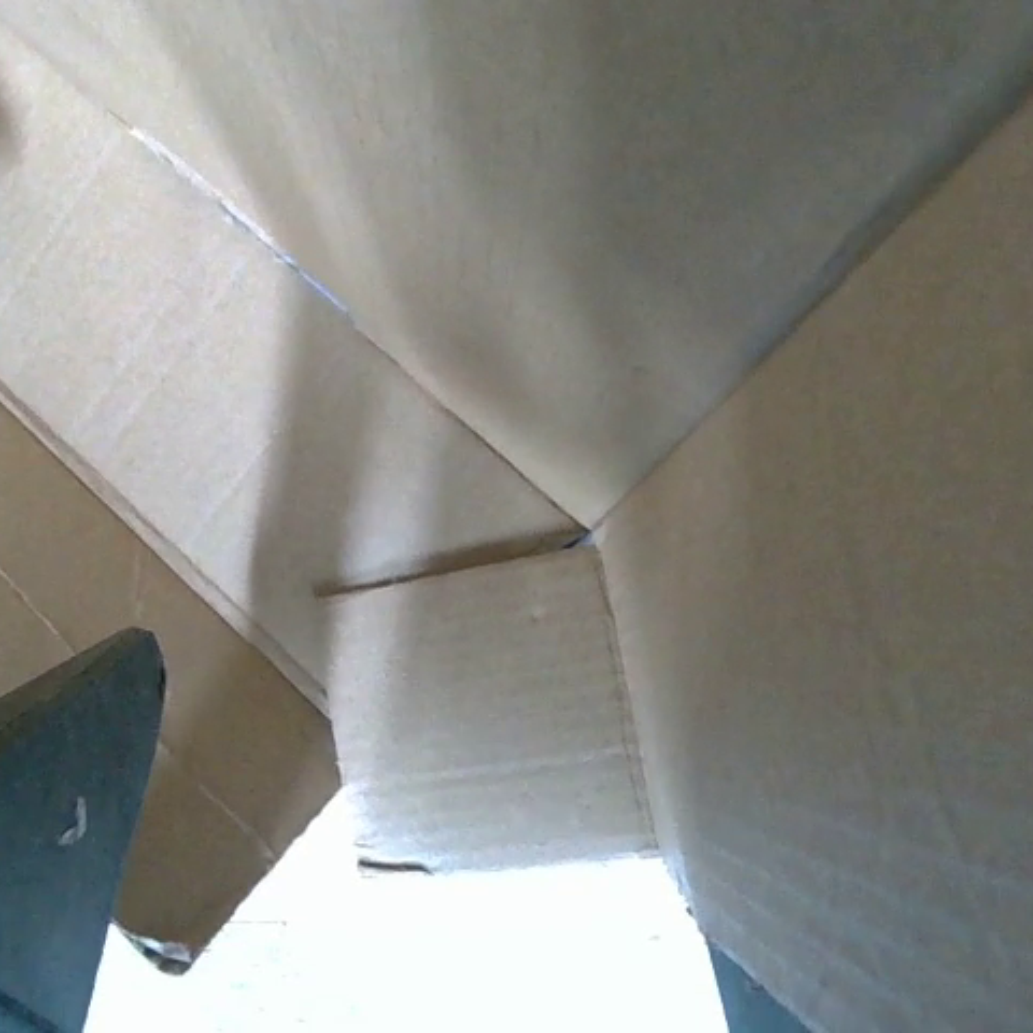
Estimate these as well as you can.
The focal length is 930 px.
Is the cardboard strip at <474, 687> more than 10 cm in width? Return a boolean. false
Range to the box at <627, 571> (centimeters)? approx. 15.6 cm
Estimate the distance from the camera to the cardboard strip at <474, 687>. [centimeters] approx. 16.9 cm
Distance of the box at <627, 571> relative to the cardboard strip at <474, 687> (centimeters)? approx. 3.5 cm
